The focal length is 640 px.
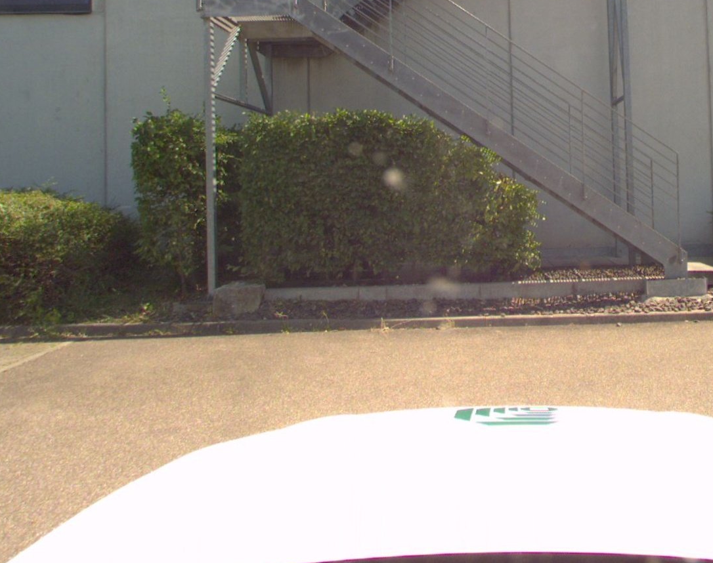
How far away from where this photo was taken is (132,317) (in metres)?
7.29

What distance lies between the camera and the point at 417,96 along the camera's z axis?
6662mm

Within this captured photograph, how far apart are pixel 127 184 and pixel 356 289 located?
4387mm

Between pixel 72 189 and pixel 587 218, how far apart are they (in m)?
7.16

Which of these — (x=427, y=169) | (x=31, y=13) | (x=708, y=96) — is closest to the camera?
(x=427, y=169)

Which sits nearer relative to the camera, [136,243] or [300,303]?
[300,303]

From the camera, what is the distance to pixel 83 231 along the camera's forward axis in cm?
785

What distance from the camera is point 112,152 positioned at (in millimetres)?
9771

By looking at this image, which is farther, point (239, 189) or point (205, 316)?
point (239, 189)

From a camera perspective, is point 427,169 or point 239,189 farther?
point 239,189

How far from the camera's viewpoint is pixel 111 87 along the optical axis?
966 cm

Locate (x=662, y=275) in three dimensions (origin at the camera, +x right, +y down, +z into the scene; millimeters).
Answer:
(3358, -20, 6577)

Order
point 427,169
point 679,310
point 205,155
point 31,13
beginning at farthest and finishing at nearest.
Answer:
1. point 31,13
2. point 205,155
3. point 427,169
4. point 679,310

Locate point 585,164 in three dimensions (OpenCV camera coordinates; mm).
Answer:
(2728, -1337, 7132)

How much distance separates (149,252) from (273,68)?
289 cm

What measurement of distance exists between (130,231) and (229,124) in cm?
192

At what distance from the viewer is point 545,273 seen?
7342 mm

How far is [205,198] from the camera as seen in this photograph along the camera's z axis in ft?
24.8

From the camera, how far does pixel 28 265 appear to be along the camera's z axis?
25.9 ft

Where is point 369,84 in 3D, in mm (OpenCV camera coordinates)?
(205, -2762, 8953)

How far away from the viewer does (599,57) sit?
8.26m

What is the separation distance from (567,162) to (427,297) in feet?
7.66

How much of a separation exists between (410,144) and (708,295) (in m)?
3.56
